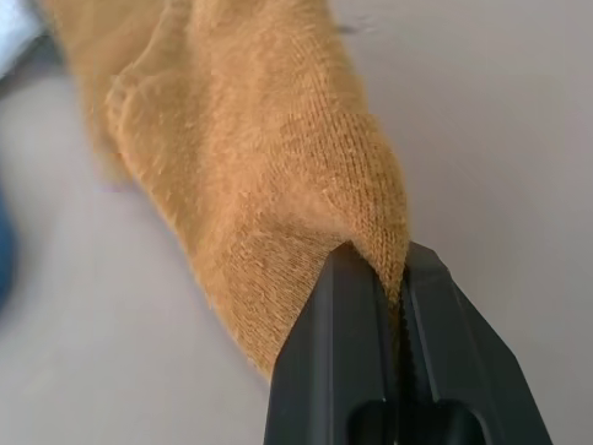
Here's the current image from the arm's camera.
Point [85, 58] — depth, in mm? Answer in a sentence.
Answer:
Relative to the camera, point [85, 58] sits at a depth of 196 millimetres.
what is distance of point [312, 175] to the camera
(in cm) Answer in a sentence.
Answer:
From the viewpoint of this photo, point [312, 175] is 9 centimetres away.
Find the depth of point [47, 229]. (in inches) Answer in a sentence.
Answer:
Looking through the camera, point [47, 229] is about 8 inches away.
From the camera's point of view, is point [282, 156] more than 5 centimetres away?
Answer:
yes
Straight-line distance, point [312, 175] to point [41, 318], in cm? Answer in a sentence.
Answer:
The 3D distance between point [312, 175] and point [41, 318] comes to 14 centimetres.
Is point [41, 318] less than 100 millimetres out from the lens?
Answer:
no
